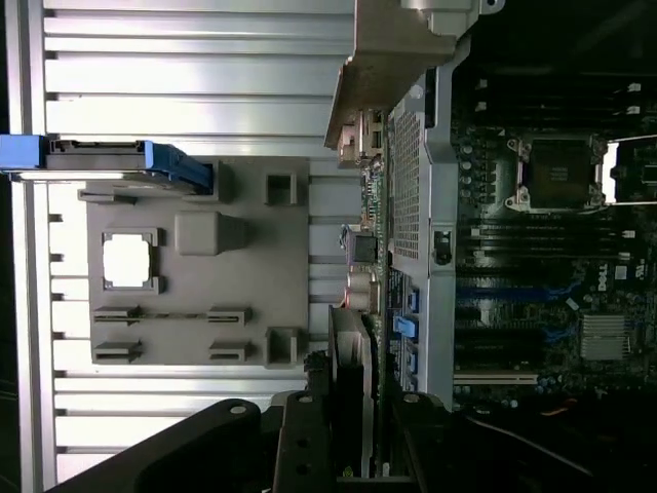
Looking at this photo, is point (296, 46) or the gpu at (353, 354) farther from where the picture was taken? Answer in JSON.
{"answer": "point (296, 46)"}
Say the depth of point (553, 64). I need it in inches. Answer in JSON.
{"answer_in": 14.2}
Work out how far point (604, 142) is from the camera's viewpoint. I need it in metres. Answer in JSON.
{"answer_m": 0.381}
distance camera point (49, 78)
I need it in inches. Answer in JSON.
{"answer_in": 15.7}
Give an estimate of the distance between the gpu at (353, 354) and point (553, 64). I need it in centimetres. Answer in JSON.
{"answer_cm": 36.4}
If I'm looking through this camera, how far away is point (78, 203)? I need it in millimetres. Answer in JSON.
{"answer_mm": 405}
